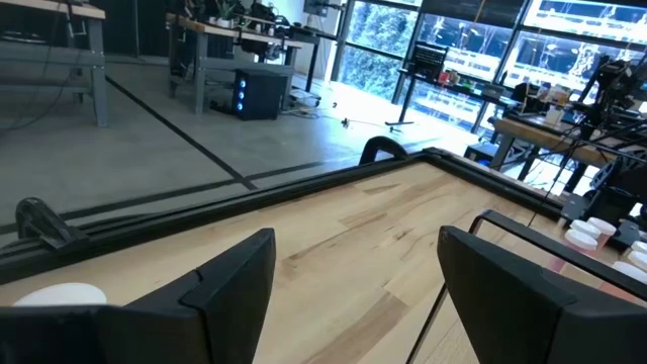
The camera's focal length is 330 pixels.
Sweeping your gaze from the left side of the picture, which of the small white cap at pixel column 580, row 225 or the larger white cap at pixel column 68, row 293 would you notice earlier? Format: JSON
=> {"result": "the larger white cap"}
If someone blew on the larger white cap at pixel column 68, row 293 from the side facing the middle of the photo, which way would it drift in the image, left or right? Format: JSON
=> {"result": "left"}
